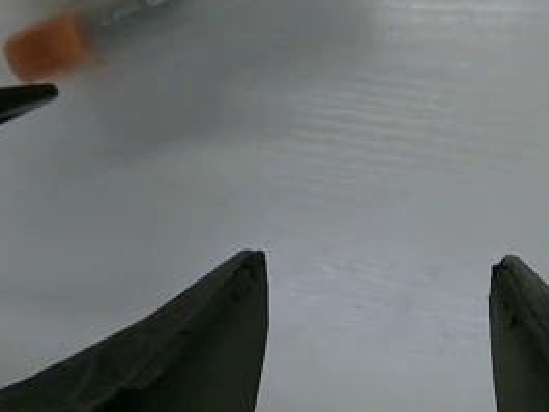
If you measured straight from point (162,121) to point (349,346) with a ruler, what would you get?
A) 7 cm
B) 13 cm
B
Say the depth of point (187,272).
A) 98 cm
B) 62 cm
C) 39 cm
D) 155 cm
C
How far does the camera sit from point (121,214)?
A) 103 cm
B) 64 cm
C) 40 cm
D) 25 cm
C
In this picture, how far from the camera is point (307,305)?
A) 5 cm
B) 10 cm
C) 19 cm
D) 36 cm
D
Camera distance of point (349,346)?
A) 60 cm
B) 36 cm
B
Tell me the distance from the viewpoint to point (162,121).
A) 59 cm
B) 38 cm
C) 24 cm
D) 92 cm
B
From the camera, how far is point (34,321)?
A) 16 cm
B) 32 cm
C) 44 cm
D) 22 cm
C
